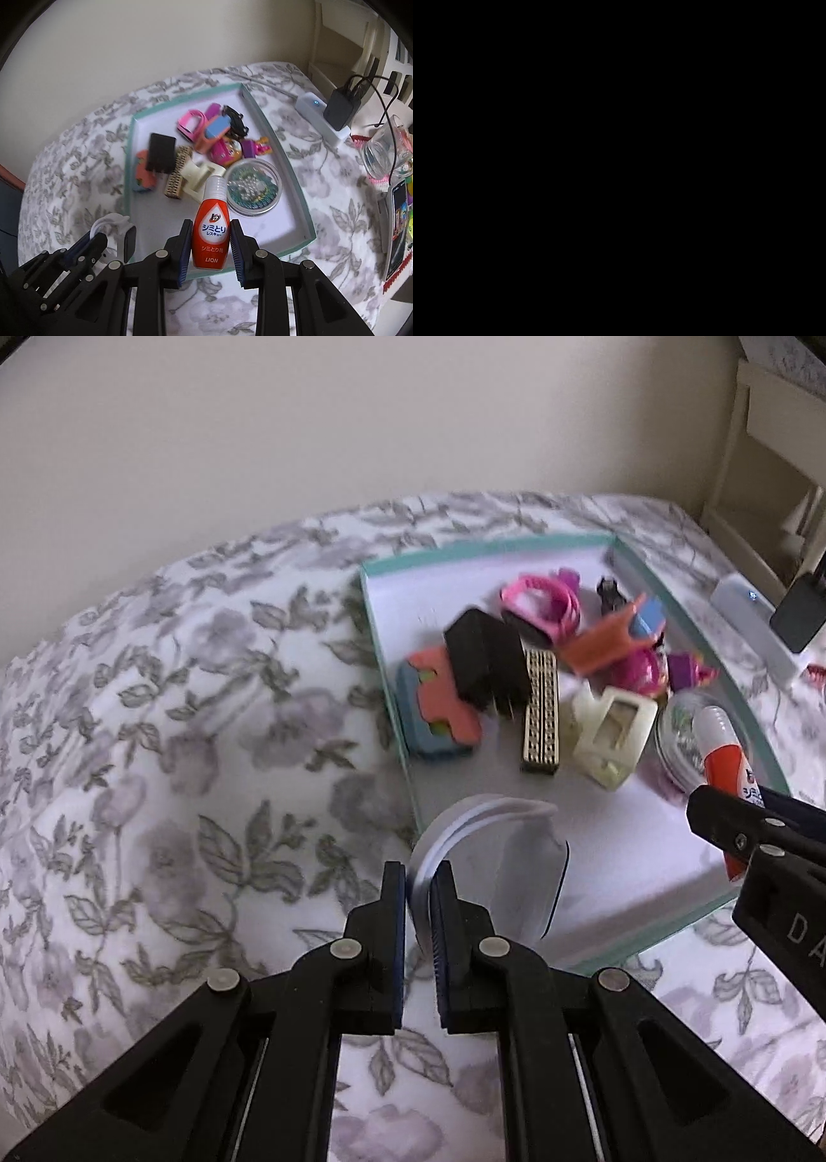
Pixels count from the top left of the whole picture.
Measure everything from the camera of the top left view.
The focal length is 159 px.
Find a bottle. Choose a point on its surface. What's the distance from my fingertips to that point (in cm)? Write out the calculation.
Where the fingertips would meet: at (210, 225), depth ≈ 12.9 cm
Bottle: at (211, 227), depth ≈ 10.5 cm
Ahead = object depth - fingertip depth = 10.5 - 12.9 = -2.4 cm
Right of the fingertips ≈ 0.1 cm
Down from the fingertips ≈ -0.6 cm
Total distance = √(ahead² + right² + down²) = √((-2.4)² + 0.1² + (-0.6)²) = 2.5 cm
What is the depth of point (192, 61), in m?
0.341
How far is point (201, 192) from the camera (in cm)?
17.9
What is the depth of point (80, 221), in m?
0.235
